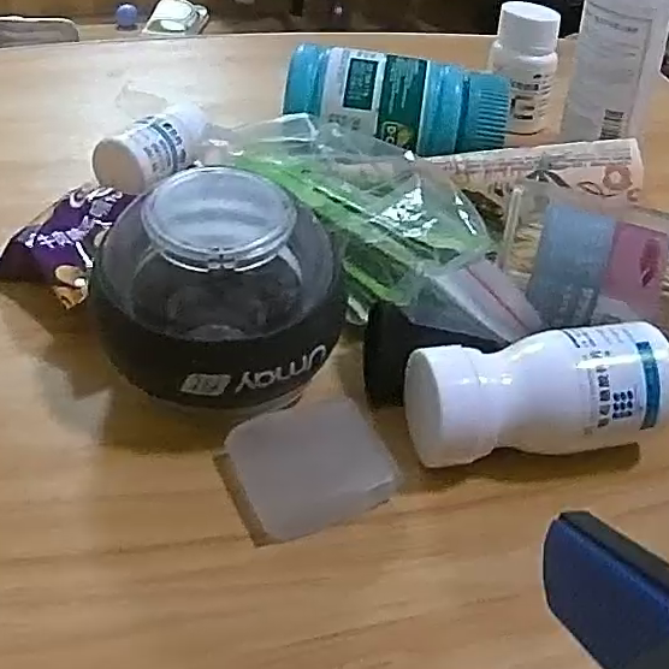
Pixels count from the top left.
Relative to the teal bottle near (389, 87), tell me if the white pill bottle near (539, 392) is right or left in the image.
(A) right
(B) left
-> (A) right
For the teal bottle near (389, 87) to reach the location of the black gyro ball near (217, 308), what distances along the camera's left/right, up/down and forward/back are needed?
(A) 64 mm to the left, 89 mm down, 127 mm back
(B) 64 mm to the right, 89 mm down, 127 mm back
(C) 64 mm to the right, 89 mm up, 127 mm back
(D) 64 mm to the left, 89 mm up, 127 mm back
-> (A) 64 mm to the left, 89 mm down, 127 mm back
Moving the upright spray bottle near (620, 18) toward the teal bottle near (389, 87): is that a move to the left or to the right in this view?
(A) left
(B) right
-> (A) left
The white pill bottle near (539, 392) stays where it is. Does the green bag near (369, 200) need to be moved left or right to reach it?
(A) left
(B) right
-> (B) right
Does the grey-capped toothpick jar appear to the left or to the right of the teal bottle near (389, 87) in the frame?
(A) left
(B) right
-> (B) right
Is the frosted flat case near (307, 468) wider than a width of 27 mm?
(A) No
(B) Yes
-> (B) Yes
